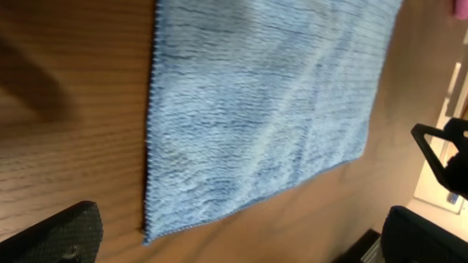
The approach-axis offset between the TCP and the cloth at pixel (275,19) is 4.8 in.
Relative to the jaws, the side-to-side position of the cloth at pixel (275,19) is 0.9 in right.
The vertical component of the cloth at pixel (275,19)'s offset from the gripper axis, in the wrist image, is 1.6 in up.
